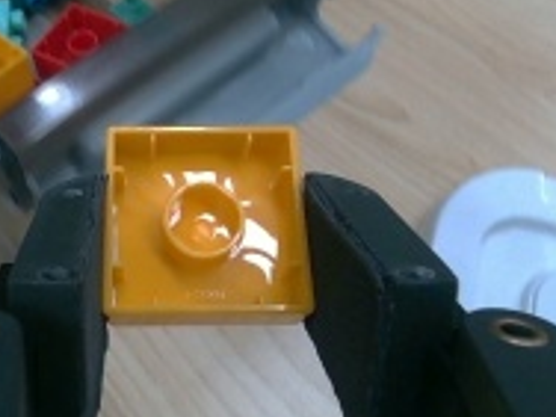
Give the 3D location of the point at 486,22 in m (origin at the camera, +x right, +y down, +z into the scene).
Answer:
(0.094, -0.087, 0.319)

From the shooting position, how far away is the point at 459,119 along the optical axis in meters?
0.29

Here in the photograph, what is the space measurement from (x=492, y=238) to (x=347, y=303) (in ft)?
0.60

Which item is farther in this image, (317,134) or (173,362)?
(317,134)

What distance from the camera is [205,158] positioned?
0.381 ft

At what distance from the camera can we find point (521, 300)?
24.7 cm

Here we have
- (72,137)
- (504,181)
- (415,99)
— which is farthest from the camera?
(415,99)

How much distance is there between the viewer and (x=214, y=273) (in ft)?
0.33

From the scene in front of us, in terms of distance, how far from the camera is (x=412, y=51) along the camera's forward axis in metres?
0.31

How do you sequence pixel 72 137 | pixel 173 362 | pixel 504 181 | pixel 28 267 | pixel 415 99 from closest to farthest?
pixel 28 267 → pixel 72 137 → pixel 173 362 → pixel 504 181 → pixel 415 99

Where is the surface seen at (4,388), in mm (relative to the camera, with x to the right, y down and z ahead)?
(-26, 17, 58)

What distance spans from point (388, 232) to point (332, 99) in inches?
8.18

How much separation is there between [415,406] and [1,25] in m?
0.25

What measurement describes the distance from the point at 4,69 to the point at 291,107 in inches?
5.37

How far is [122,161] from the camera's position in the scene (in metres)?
0.11

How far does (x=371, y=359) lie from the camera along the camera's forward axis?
80 millimetres

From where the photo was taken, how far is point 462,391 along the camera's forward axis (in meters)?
0.07

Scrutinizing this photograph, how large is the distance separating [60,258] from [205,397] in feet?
0.52

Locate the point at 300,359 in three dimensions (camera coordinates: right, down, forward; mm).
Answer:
(7, 53, 233)

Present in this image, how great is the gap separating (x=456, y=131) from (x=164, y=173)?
0.653 feet

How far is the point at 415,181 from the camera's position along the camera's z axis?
27.3cm

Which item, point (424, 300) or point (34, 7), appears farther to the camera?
point (34, 7)
